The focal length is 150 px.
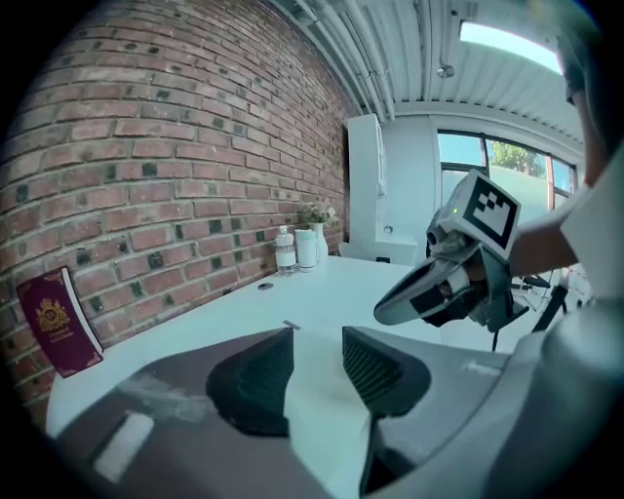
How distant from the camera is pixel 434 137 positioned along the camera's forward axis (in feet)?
4.919

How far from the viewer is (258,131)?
460 millimetres

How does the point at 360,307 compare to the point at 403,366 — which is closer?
the point at 403,366

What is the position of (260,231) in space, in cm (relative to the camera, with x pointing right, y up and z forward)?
(-22.4, 8.8, 56.2)

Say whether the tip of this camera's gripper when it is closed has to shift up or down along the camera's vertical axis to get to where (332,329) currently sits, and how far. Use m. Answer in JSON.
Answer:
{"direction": "down", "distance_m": 0.117}

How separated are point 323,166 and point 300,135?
27.0cm

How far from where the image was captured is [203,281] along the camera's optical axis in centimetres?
38.2

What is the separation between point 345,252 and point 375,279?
1.592ft

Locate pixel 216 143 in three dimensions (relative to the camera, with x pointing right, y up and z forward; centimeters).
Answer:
(-31.4, 34.6, 34.5)

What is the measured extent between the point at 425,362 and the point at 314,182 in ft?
3.051

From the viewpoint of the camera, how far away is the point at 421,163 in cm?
169.1

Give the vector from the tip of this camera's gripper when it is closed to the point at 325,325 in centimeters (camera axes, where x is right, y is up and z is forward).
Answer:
(1.1, -11.3, 21.0)

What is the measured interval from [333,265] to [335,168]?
2.735 ft

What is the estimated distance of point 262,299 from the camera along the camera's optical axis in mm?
423

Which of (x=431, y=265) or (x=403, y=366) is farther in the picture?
(x=431, y=265)

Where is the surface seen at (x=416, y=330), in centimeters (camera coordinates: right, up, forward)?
(22.4, -17.4, 27.0)

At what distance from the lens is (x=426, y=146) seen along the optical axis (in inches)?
62.63

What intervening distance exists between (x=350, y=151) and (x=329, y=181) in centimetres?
42.2

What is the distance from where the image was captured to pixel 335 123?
98.4 cm

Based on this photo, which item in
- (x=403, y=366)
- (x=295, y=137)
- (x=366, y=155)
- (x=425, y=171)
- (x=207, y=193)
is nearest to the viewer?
(x=403, y=366)

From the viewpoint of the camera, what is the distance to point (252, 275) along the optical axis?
0.546 m

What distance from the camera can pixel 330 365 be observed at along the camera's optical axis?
21.5 centimetres

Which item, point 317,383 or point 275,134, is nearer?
point 317,383

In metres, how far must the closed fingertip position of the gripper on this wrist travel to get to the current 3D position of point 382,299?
0.095

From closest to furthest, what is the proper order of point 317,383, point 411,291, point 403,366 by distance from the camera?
point 403,366 → point 411,291 → point 317,383

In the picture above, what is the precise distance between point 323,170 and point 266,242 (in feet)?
2.145

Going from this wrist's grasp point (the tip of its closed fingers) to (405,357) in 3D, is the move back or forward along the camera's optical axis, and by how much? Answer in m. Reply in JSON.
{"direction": "back", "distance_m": 0.056}
